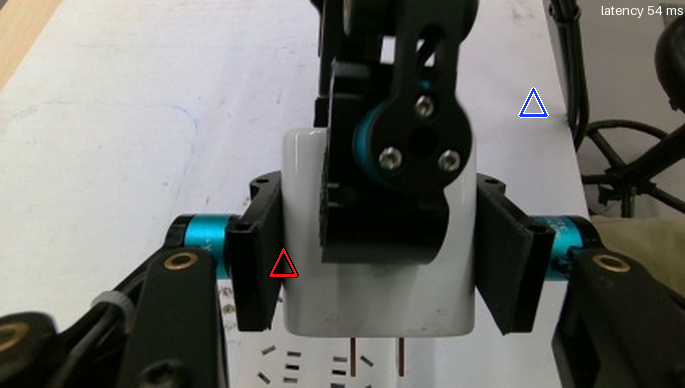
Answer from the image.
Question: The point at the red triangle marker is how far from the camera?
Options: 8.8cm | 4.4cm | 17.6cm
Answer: 8.8cm

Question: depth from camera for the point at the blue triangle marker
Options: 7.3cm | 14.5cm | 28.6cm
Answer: 28.6cm

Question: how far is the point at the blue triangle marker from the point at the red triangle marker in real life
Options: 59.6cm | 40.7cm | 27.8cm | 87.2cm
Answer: 27.8cm

